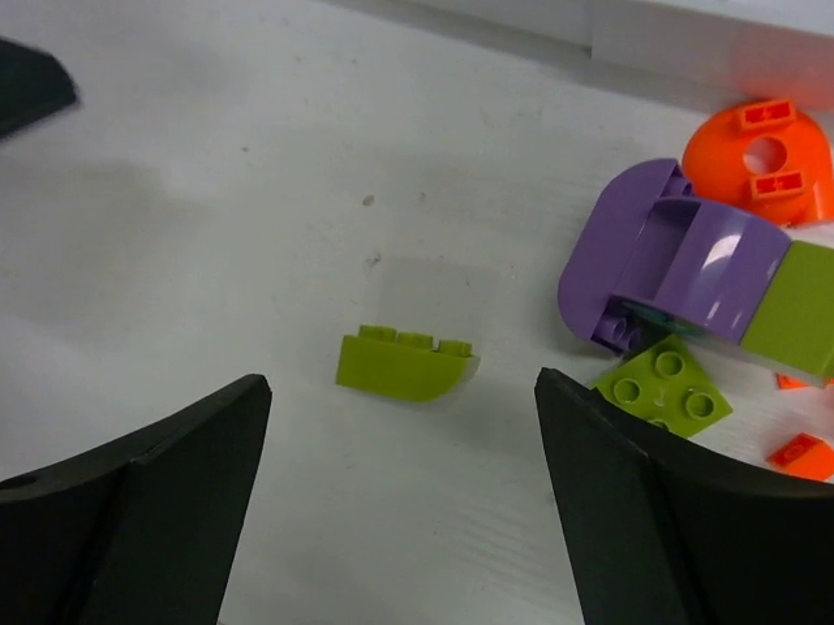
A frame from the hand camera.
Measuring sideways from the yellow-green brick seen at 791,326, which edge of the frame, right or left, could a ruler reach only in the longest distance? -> Left
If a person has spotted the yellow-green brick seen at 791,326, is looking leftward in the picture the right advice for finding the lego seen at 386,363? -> Yes
